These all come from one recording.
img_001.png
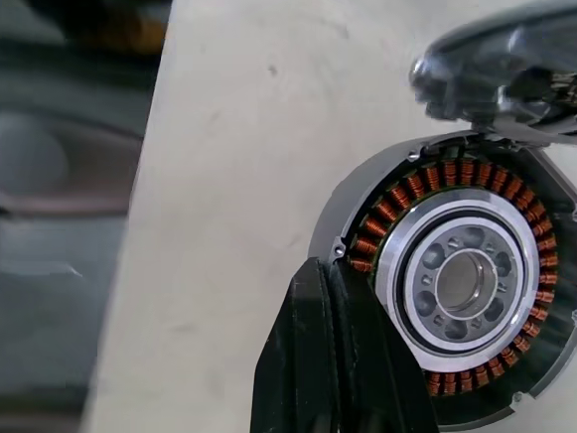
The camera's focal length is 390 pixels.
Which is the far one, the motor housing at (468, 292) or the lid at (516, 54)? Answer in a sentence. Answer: Given the motor housing at (468, 292) and the lid at (516, 54), the farther one from the lens is the motor housing.
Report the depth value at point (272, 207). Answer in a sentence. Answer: Point (272, 207) is at a depth of 149 mm.
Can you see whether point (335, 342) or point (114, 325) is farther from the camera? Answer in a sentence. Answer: Seen from the camera, of point (335, 342) and point (114, 325) the further one is point (114, 325).
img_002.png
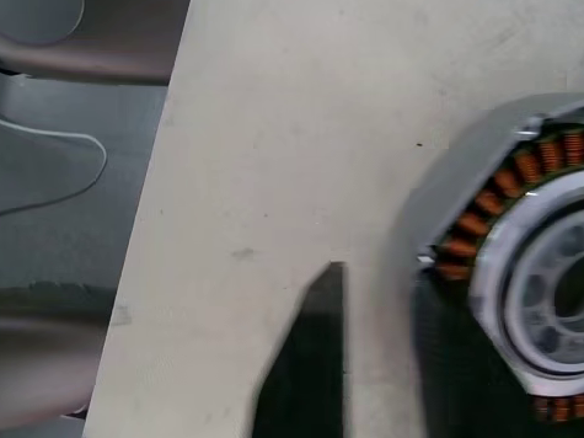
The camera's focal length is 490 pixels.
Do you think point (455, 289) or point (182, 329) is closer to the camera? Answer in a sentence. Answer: In the comparison between point (455, 289) and point (182, 329), the closer to the camera is point (455, 289).
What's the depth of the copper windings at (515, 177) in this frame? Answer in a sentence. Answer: From where the picture was taken, the copper windings at (515, 177) are about 92 mm away.
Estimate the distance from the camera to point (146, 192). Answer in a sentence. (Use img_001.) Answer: Measured from the camera, point (146, 192) is 144 mm away.
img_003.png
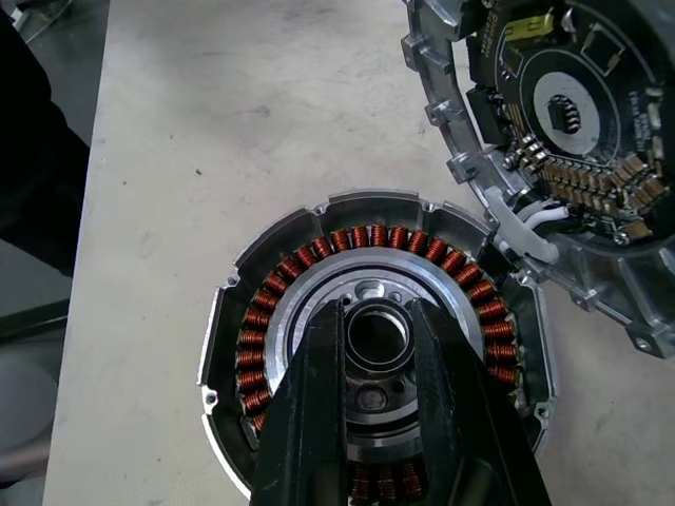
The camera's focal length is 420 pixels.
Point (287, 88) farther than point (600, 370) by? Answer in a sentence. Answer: Taking point (600, 370) as the reference, point (287, 88) is farther away by 73 mm.
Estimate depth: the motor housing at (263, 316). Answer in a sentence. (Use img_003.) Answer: The distance between the lens and the motor housing at (263, 316) is 116 mm.
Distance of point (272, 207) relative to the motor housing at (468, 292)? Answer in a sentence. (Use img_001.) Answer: From the motor housing at (468, 292) to point (272, 207) it is 73 mm.
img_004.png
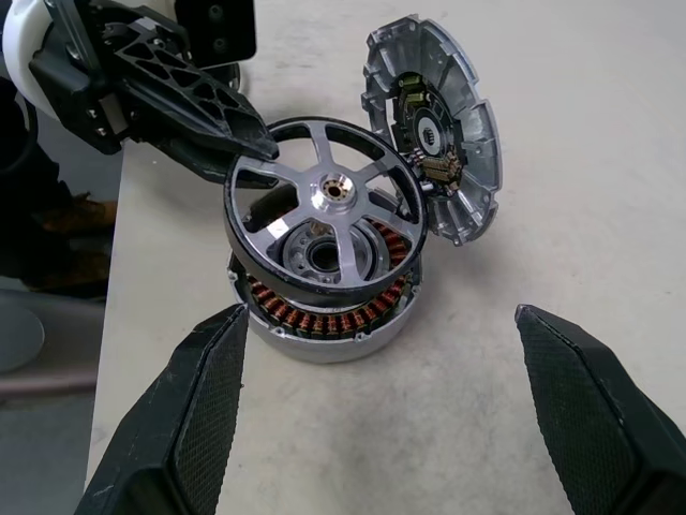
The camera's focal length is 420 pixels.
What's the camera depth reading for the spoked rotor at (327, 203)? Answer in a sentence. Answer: The distance between the lens and the spoked rotor at (327, 203) is 156 mm.
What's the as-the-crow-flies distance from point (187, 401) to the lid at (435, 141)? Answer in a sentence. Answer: Measured in 3D, the distance from point (187, 401) to the lid at (435, 141) is 122 mm.
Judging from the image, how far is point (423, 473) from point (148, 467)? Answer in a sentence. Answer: The distance from point (423, 473) to point (148, 467) is 133 mm.
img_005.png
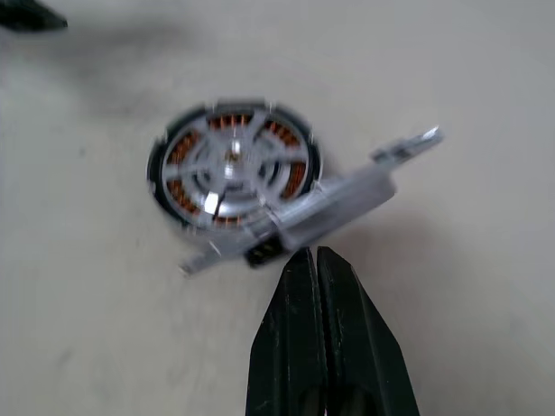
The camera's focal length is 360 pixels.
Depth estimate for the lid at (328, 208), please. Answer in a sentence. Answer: The image puts the lid at (328, 208) at a depth of 98 mm.
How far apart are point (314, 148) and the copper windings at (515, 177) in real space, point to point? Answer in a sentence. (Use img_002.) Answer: As the crow flies, point (314, 148) to the copper windings at (515, 177) is 47 mm.
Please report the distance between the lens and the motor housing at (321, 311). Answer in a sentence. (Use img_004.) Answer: From where the picture was taken, the motor housing at (321, 311) is about 169 mm away.
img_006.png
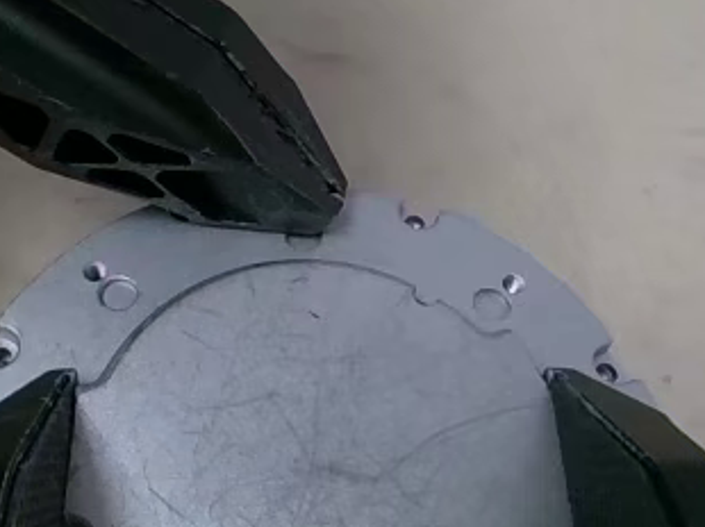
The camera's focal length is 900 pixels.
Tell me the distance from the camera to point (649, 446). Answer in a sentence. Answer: Point (649, 446) sits 90 mm from the camera.
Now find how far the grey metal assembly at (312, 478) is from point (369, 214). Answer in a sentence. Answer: The estimated distance from the grey metal assembly at (312, 478) to point (369, 214) is 39 mm.
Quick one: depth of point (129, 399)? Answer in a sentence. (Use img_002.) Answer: The camera is separated from point (129, 399) by 124 mm.
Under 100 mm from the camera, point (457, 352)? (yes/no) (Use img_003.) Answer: yes
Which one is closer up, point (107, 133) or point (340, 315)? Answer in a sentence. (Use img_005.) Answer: Checking point (107, 133) against point (340, 315), the one with less depth is point (340, 315).
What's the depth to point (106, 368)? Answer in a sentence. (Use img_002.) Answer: Seen from the camera, point (106, 368) lies at a depth of 123 mm.
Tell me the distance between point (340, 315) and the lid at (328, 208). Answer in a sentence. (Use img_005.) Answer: The lid at (328, 208) lies at a distance from point (340, 315) of about 35 mm.
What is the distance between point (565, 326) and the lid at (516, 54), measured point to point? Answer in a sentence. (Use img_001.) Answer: The distance separating point (565, 326) and the lid at (516, 54) is roughly 88 mm.
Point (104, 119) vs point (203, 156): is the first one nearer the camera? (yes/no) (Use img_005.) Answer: no
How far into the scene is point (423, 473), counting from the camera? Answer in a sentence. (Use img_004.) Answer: The image puts point (423, 473) at a depth of 164 mm.
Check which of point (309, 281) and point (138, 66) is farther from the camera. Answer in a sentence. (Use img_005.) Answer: Comparing point (138, 66) and point (309, 281), the more distant object is point (138, 66).
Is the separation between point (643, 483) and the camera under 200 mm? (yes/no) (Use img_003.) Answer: yes
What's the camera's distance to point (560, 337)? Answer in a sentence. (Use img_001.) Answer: Looking through the camera, point (560, 337) is about 117 mm away.
